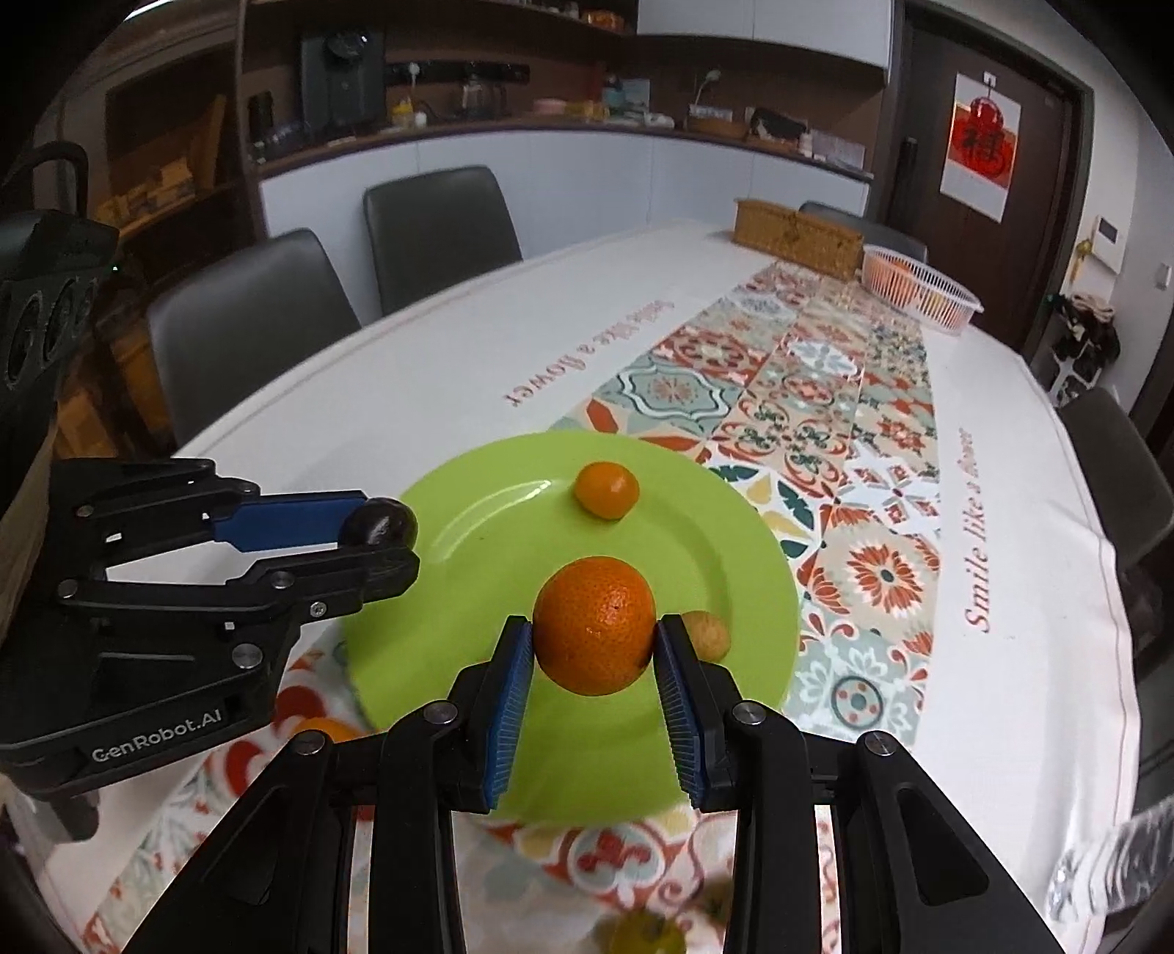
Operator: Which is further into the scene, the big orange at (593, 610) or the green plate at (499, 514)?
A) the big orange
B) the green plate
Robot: B
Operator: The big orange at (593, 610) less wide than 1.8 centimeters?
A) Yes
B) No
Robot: B
